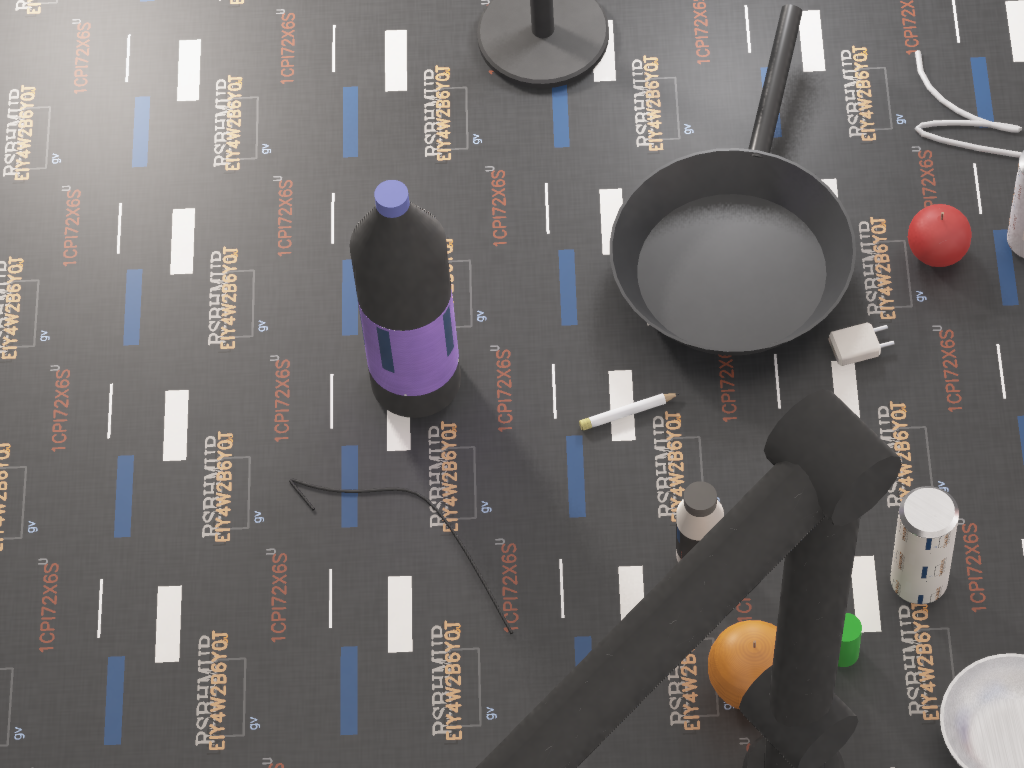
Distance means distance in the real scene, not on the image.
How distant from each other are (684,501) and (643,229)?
0.378 m

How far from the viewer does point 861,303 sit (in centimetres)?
301.1

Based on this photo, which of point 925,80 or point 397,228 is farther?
point 925,80

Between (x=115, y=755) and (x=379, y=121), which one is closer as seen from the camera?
(x=115, y=755)

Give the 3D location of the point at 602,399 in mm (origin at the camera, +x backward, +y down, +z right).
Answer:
(-2966, 15, 87)

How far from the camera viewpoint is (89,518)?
2.921 metres

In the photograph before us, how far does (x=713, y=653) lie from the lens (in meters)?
2.755

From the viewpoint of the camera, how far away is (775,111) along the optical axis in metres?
3.076

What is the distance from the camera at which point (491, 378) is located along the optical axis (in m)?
2.984

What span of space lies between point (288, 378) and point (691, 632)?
84.4 centimetres

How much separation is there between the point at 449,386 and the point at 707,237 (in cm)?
31.3

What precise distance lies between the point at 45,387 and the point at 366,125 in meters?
0.434

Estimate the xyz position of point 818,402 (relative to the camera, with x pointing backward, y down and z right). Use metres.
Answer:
(-2.255, 0.014, 0.225)

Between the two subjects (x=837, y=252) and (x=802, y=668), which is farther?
(x=837, y=252)

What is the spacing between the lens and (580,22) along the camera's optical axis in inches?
125.67

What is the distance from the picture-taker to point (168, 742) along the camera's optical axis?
2794mm

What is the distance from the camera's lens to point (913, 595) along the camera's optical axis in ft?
9.246
